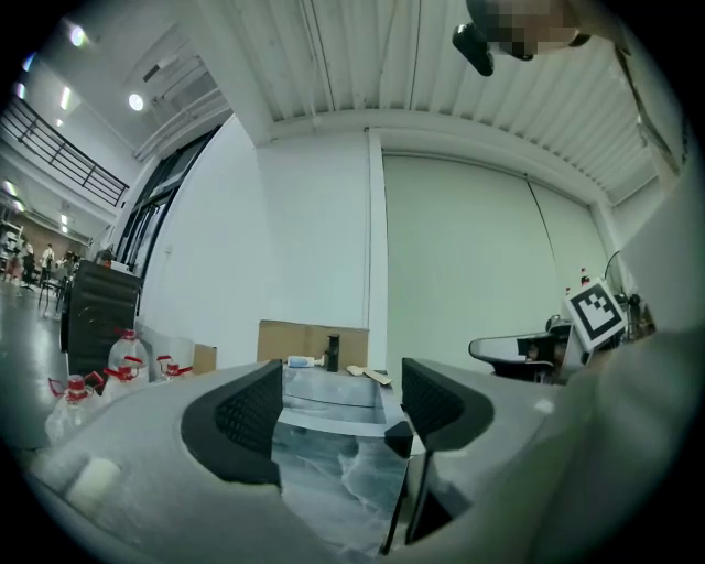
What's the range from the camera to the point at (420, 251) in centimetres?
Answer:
111.6cm
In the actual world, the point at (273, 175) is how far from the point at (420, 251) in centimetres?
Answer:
131.7cm
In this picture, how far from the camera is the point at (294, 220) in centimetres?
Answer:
103.5cm
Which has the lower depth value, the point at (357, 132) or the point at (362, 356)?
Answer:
The point at (362, 356)
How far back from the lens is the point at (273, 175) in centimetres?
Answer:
117.6cm
